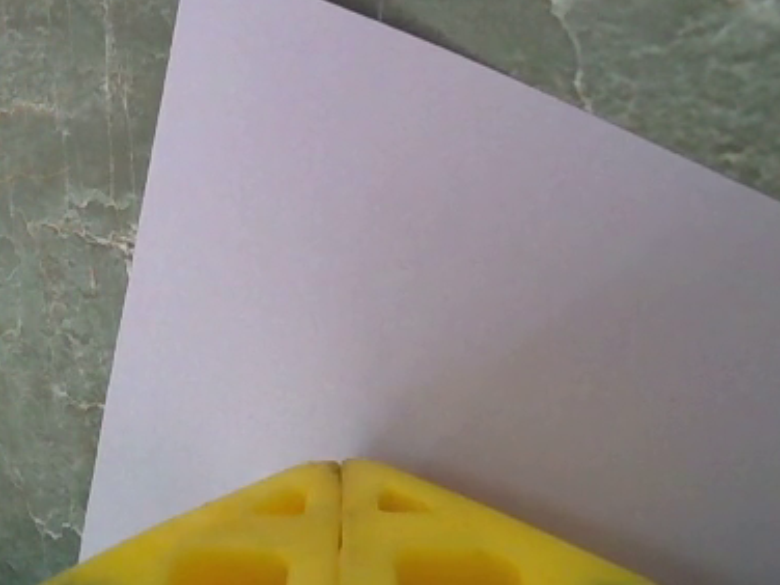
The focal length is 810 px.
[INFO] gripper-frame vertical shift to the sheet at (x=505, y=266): Up by 0.032 m
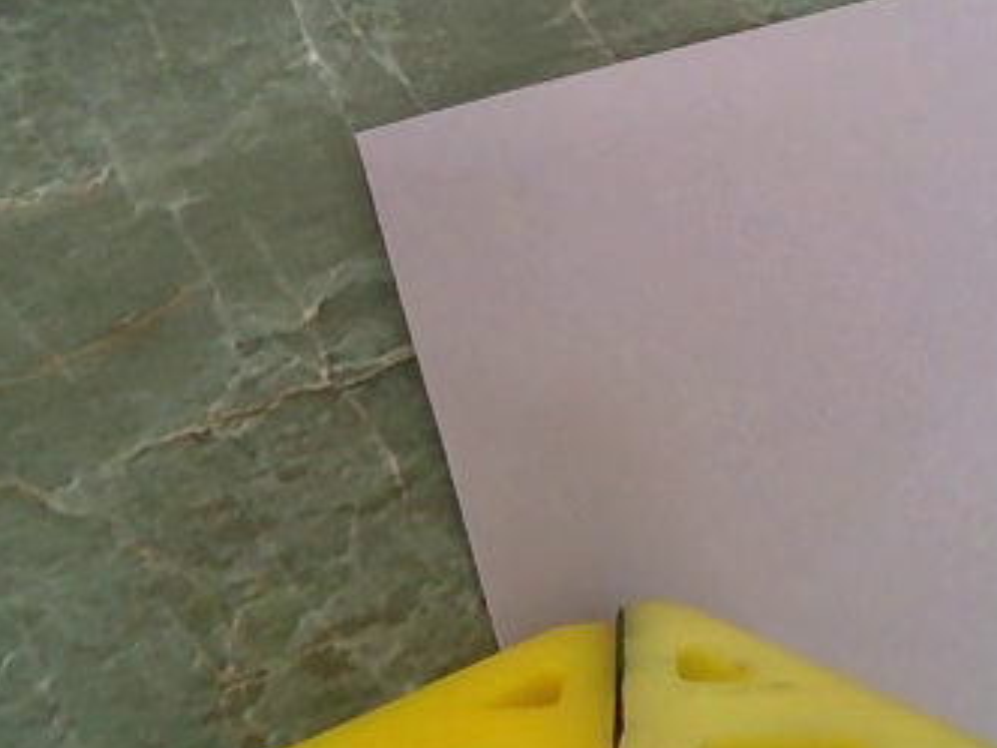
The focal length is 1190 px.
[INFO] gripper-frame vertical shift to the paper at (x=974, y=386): Up by 0.015 m
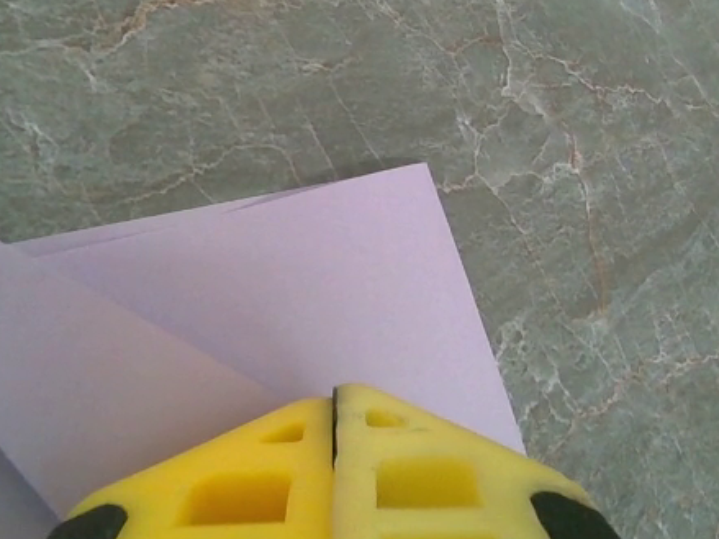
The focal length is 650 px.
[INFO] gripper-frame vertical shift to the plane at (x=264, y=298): Up by 0.014 m
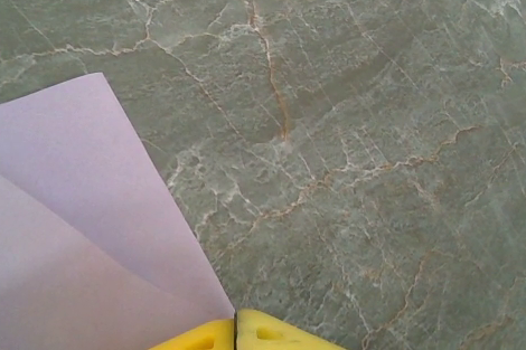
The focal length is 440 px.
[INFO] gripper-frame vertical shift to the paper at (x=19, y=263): Up by 0.021 m
